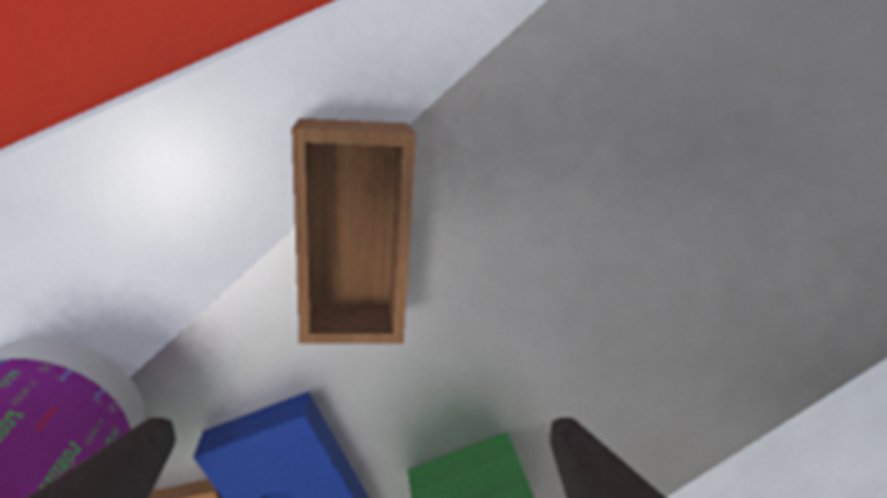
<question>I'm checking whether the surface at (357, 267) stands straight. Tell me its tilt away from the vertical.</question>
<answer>about 90 degrees</answer>
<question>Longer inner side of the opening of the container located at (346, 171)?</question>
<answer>about 2.5 inches</answer>
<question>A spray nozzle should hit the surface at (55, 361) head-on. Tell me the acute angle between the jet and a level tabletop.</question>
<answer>about 1 degree</answer>
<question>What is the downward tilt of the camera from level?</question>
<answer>about 68 degrees</answer>
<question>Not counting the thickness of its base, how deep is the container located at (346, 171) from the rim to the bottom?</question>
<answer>about 0.9 inches</answer>
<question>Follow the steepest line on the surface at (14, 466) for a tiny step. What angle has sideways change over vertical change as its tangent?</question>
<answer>about 0 degrees</answer>
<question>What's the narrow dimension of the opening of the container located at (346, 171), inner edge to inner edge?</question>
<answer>about 1.2 inches</answer>
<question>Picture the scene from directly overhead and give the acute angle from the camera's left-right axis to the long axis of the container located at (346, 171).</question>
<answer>about 85 degrees</answer>
